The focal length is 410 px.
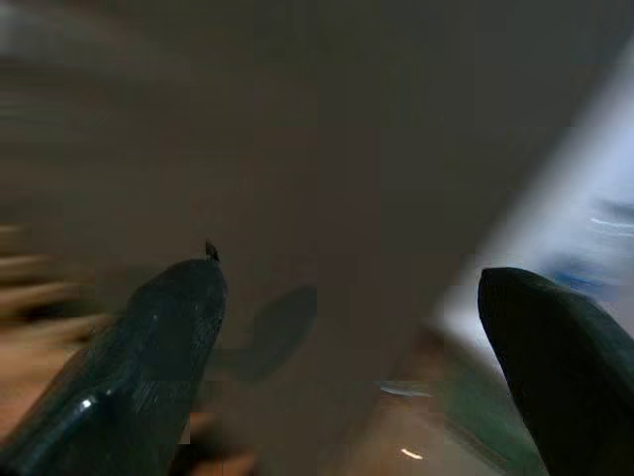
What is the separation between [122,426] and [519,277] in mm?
81

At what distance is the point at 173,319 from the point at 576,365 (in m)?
0.068

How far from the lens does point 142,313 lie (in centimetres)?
6.8

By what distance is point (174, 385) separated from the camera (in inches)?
2.74

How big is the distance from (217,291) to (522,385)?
0.225ft

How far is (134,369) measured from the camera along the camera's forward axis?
0.059 m

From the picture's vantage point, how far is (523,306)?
0.082 m

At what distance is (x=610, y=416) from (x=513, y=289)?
32mm

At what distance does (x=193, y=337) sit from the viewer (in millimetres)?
78

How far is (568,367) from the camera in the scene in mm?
67

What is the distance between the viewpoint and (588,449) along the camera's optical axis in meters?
0.062

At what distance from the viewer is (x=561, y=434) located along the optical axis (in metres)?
0.068

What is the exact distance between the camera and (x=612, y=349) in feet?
0.200

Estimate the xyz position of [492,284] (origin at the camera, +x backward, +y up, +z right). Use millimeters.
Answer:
(-95, -11, 41)

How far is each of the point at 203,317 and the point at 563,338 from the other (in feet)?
0.225

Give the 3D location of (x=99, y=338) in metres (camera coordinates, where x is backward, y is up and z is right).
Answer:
(-0.064, -0.016, -0.036)

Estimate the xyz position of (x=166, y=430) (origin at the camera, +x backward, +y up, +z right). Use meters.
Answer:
(-0.068, -0.033, -0.026)
